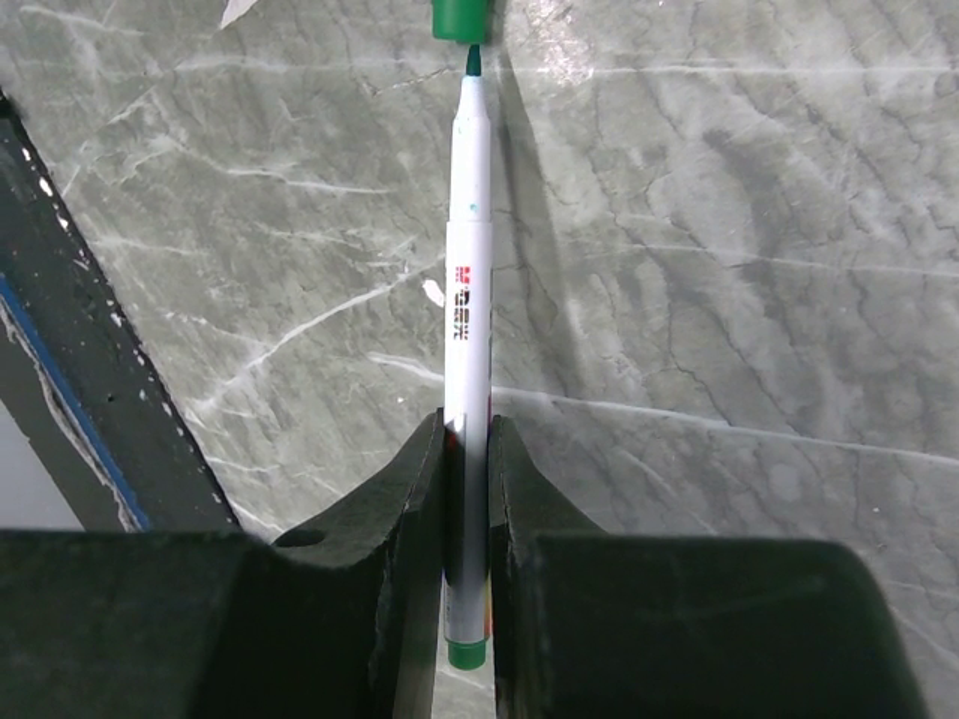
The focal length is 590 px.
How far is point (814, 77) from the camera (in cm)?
10.6
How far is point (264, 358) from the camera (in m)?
0.197
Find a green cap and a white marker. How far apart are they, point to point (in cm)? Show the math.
Green cap: at (451, 29), depth: about 12.2 cm
White marker: at (468, 408), depth: about 12.5 cm
Offset in the image plane: about 7.9 cm
Depth offset = 12.5 - 12.2 = 0.3 cm
Total distance = sqrt(offset in the image plane^2 + depth offset^2) = sqrt(7.9^2 + 0.3^2) = 7.9 cm
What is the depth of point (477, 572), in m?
0.128
